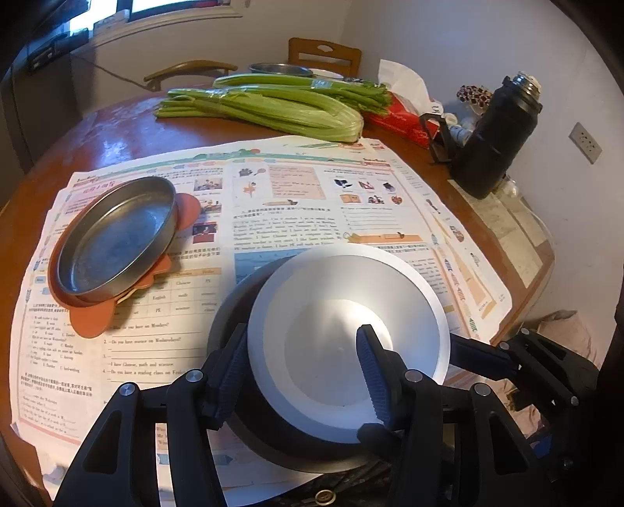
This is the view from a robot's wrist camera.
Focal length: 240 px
whether the spot at pixel [173, 86] is farther from the viewer than the dark metal bowl located at [234, 304]
(Y/N)
Y.
Could you check if the spot at pixel [141, 397] is closer to the camera than 1.4 inches? (Y/N)
N.
What is the distance between the spot at pixel [141, 397] and the dark metal bowl located at [234, 304], measured point to point? No need to be exact.
That's roughly 3 inches.
Depth estimate for the spot at pixel [458, 379], please. No need to be exact.
7 inches or so.
For the spot at pixel [204, 187] and the spot at pixel [326, 381], whose distance to the camera is larger?
That would be the spot at pixel [204, 187].
Find the distance between the spot at pixel [380, 205] and the spot at pixel [204, 187]. No need to be exact.
They're about 8 inches apart.
